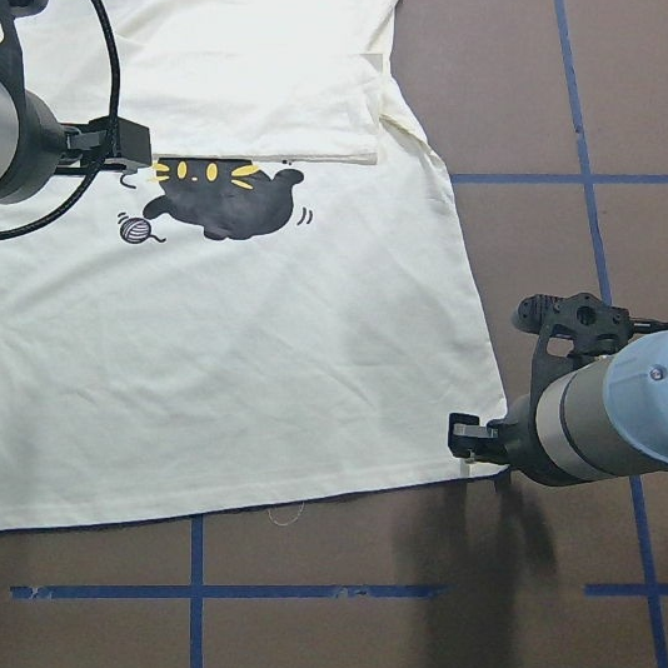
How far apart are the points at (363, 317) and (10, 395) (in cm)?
34.3
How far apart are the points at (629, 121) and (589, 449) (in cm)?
50.9
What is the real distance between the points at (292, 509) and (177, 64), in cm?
47.8
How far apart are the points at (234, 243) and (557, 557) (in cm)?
41.1
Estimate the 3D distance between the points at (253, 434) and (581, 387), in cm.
32.9
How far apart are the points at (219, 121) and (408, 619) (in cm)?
51.5
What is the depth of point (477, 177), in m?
0.902
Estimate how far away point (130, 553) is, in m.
0.765
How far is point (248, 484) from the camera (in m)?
0.786
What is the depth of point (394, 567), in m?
0.767
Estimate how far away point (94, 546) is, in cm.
76.9
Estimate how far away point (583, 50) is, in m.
0.957
